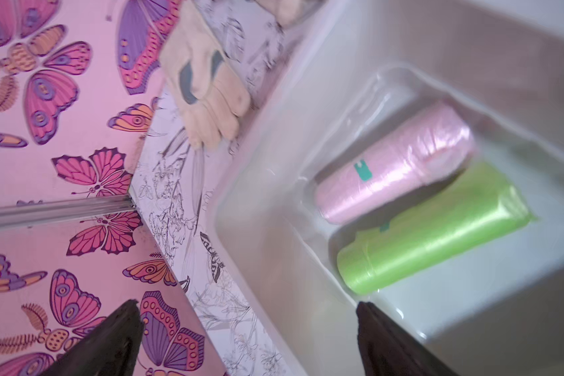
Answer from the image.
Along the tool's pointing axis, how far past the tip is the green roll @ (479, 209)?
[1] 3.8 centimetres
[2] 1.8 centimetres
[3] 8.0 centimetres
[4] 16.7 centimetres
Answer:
[3]
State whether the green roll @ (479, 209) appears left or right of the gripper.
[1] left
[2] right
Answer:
[2]
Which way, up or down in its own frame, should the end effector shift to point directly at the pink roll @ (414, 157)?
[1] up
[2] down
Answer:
[1]
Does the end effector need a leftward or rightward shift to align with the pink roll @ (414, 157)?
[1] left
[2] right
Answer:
[2]
